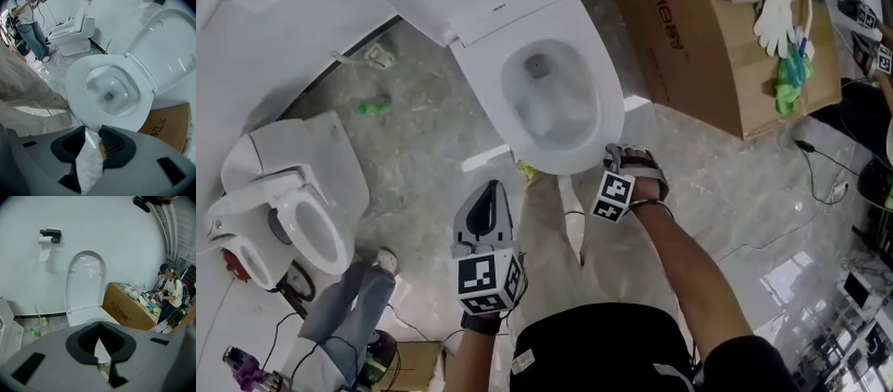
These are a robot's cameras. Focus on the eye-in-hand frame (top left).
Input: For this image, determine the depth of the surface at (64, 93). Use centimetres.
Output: 68.7
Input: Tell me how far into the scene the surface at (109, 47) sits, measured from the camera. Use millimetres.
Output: 767
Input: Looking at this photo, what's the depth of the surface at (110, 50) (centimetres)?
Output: 78.3
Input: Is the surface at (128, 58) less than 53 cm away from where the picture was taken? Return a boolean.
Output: True
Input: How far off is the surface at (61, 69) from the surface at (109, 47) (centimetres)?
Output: 86.7
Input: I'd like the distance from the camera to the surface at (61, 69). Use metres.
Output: 0.773
